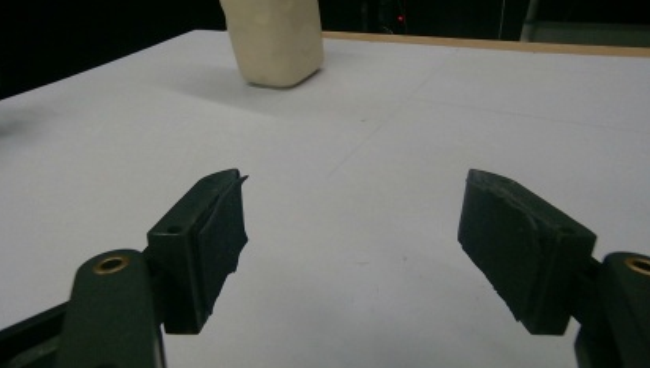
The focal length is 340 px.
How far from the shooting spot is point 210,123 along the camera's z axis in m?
0.33

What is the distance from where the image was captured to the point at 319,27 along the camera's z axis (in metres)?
0.37

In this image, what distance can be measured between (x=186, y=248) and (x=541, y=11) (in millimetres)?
1712

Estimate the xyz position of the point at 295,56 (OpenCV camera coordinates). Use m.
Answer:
(-0.030, -0.131, 0.350)

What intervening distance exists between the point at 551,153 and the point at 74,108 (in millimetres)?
486

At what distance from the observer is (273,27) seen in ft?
1.07

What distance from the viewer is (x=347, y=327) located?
0.494ft

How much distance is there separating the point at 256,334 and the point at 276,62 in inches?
10.65

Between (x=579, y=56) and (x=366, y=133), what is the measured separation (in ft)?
0.82

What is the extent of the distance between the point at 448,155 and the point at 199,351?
0.19m

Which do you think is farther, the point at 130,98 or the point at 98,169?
the point at 130,98

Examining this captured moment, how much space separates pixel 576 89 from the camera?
289 millimetres

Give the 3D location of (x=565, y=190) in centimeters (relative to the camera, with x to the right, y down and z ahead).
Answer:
(13.9, 0.4, 19.7)

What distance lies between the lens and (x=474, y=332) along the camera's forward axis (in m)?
0.14

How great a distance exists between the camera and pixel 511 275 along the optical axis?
0.08 meters

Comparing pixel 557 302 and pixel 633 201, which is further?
pixel 633 201

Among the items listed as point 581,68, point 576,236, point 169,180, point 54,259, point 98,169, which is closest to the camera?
point 576,236

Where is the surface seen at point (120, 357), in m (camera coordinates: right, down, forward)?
(-0.029, 0.024, 0.048)

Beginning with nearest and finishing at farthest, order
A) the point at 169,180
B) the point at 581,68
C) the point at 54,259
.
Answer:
the point at 54,259, the point at 169,180, the point at 581,68

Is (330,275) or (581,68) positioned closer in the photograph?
(330,275)

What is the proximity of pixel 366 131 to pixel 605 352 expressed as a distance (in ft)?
0.75

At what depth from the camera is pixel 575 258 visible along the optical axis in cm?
6.9

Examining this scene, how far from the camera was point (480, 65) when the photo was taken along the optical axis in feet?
1.17
